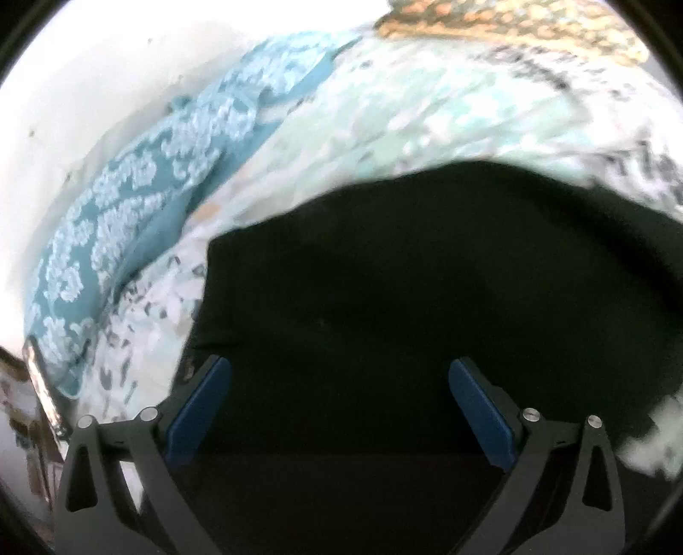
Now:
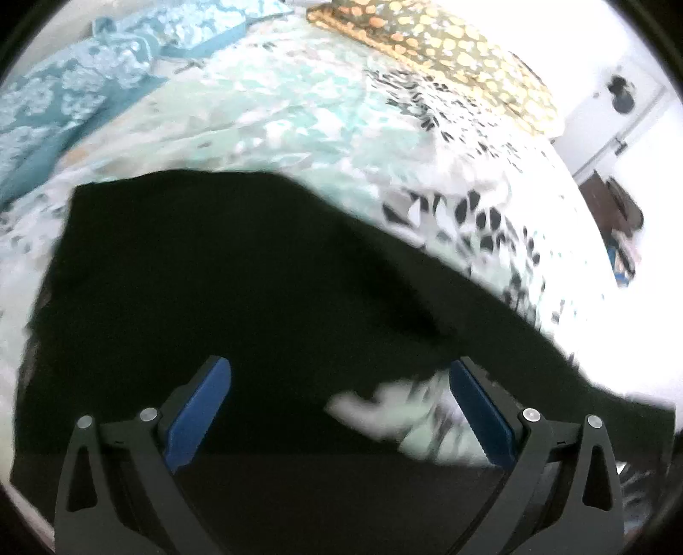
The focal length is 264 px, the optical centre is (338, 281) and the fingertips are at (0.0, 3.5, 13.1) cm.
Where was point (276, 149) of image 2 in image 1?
[449, 143]
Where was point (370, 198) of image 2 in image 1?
[574, 169]
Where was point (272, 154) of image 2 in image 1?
[450, 148]
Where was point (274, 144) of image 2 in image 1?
[444, 138]
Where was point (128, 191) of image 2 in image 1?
[283, 227]
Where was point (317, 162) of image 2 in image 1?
[502, 145]
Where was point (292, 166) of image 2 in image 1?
[481, 154]
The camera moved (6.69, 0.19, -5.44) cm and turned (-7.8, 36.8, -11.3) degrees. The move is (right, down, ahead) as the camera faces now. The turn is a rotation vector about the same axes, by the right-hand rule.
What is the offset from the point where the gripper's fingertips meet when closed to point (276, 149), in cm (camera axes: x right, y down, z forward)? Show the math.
In image 1: (449, 143)
Lens distortion: too large to triangulate
Depth by eye ~ 28.4 cm
Right of the camera ~ -7.4 cm
Down from the camera ~ -16.0 cm
Offset = (right, down, depth) - fingertips = (-7.4, -16.0, 28.4) - (0.0, 3.5, 13.1) = (-7.4, -19.5, 15.3) cm
Between the fingers? no
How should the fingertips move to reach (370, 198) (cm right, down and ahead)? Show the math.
In image 1: (574, 169)
Lens distortion: too large to triangulate
Depth by eye ~ 29.9 cm
Right of the camera ~ 3.8 cm
Down from the camera ~ -9.9 cm
Offset = (right, down, depth) - fingertips = (3.8, -9.9, 29.9) - (0.0, 3.5, 13.1) = (3.8, -13.4, 16.8) cm
Between the fingers? no
